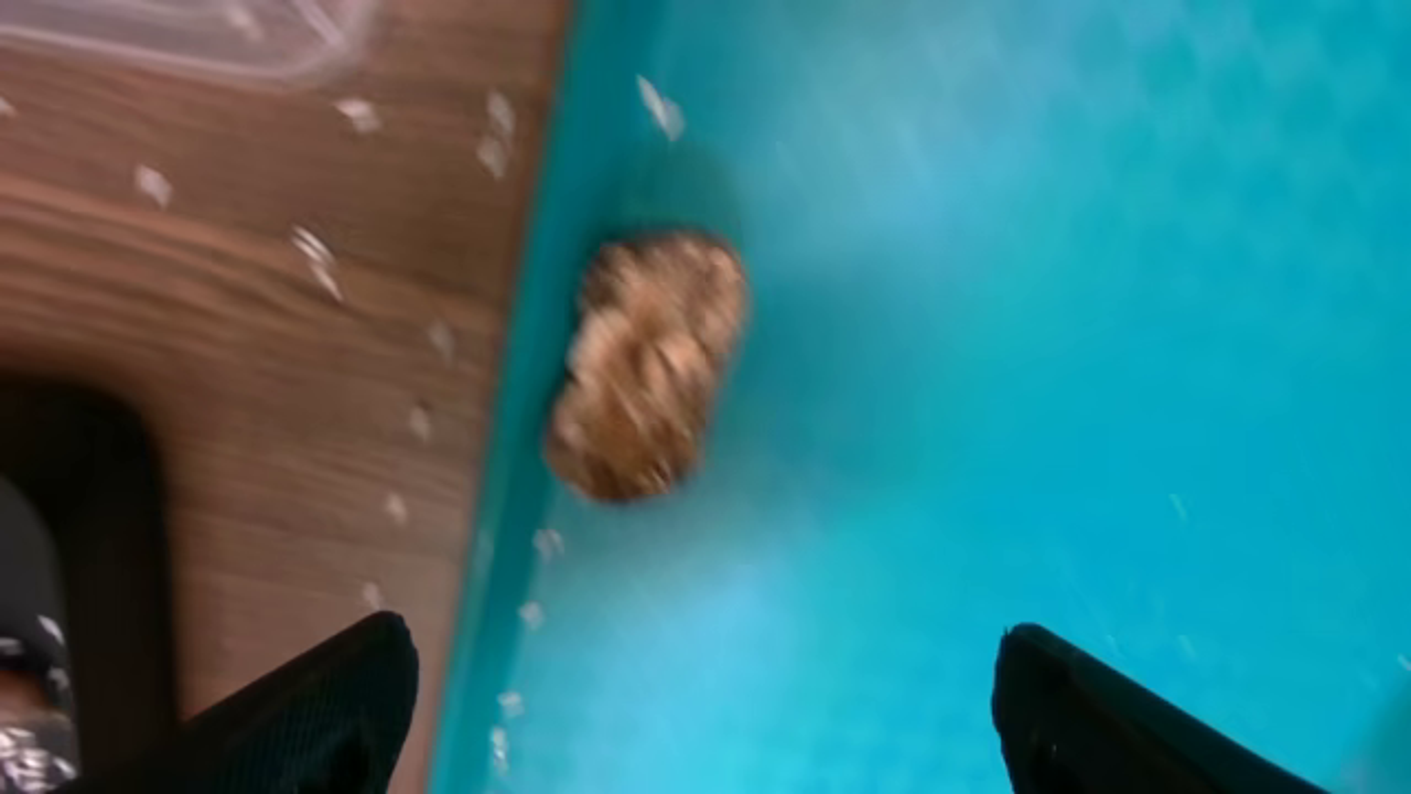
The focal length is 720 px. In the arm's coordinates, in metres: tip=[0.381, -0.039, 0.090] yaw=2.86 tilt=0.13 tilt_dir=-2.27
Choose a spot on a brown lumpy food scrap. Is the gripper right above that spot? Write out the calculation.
Brown lumpy food scrap: pixel (642, 362)
Spot straight below the gripper: (688, 437)
Error right in the image ≈ -0.010 m
Error up in the image ≈ 0.018 m
Image right, in the arm's axes = (cos(yaw), sin(yaw)) = (cos(2.86), sin(2.86)) = (-0.961, 0.278)
Image up, in the arm's axes = (-sin(yaw), cos(yaw)) = (-0.278, -0.961)
Move = error right · image right + error up · image up = -0.010 · (-0.961, 0.278) + 0.018 · (-0.278, -0.961) = (0.005, -0.020) m
New position = tip + move = (0.381, -0.039) + (0.005, -0.020) = (0.386, -0.059) m
Distance to move = √(0.005² + (-0.020)²) = 0.021 m
Lined up (within 0.02 m)? 0.021 ≥ 0.02, so no
